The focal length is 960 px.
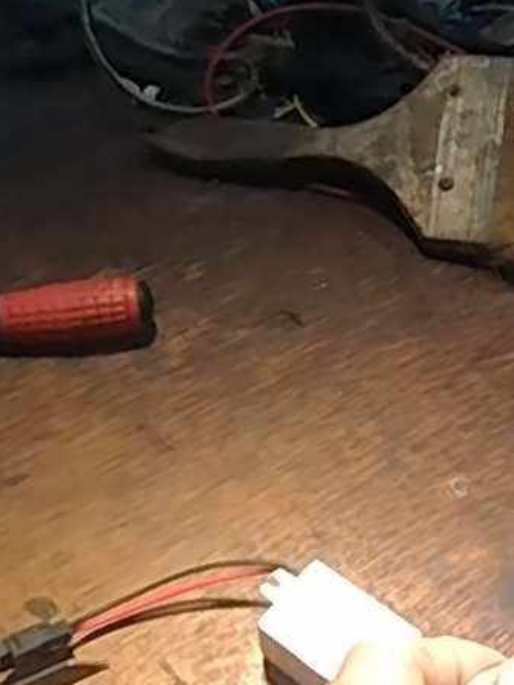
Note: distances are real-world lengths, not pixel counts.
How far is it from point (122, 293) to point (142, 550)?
104 mm

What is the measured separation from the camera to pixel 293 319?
402 mm

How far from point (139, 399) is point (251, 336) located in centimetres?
5.4

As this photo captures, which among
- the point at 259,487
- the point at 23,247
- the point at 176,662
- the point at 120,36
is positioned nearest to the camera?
the point at 176,662

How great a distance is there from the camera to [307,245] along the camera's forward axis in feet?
1.42

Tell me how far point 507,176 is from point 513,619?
195 millimetres

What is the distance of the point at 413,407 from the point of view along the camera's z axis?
369 mm

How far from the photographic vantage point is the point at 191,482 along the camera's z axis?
1.141 feet

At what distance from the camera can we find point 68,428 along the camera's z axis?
1.194 ft

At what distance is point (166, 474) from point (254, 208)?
0.15 m

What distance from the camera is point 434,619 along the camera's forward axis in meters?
0.31

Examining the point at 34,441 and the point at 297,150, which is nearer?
the point at 34,441

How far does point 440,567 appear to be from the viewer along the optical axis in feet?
1.06

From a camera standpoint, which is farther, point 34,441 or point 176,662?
point 34,441

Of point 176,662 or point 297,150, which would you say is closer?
point 176,662

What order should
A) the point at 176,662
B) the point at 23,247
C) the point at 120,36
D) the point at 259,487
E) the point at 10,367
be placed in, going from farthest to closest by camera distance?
the point at 120,36, the point at 23,247, the point at 10,367, the point at 259,487, the point at 176,662

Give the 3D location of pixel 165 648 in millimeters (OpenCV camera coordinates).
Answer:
(-28, 96, 305)

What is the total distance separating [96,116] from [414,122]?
0.543 ft

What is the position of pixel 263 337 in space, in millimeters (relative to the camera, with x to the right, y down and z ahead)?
(3, -2, 396)

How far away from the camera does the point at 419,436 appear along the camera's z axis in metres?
0.36

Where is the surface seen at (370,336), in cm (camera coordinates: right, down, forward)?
(4.7, -0.3, 39.4)

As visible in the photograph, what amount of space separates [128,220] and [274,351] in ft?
0.34

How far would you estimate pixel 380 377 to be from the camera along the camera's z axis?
0.38 m
